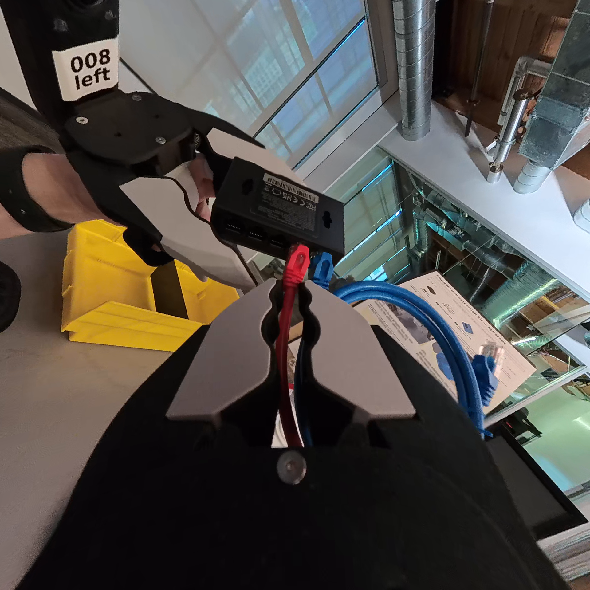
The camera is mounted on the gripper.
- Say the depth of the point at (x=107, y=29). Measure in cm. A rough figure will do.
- Roughly 13 centimetres.
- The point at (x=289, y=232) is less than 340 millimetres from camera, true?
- Yes.
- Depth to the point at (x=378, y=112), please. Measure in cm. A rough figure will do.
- Roughly 326 centimetres.
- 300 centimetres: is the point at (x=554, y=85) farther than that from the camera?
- No.
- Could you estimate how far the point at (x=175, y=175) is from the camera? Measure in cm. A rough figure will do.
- Roughly 18 centimetres.
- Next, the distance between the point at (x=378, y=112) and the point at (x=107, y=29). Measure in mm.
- Roughly 4043 millimetres.
